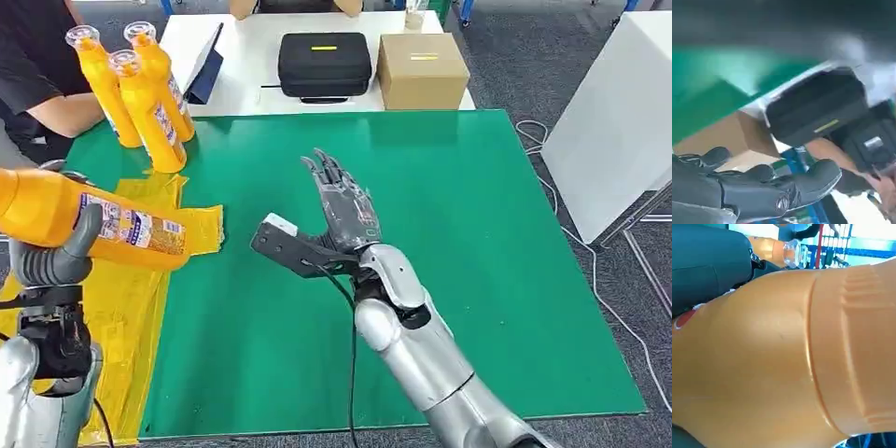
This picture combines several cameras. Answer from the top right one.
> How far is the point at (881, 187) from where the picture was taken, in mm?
The point at (881, 187) sits about 1115 mm away.
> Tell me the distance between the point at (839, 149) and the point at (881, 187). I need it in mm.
approx 205 mm
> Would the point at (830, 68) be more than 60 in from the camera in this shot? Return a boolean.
false
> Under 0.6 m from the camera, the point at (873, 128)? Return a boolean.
false
